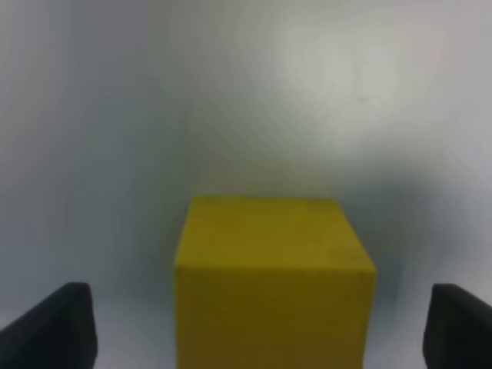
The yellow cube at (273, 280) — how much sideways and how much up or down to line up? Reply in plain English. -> Depth aside, aligning with the yellow cube at (273, 280) needs a move of 1 millimetre right and 21 millimetres up.
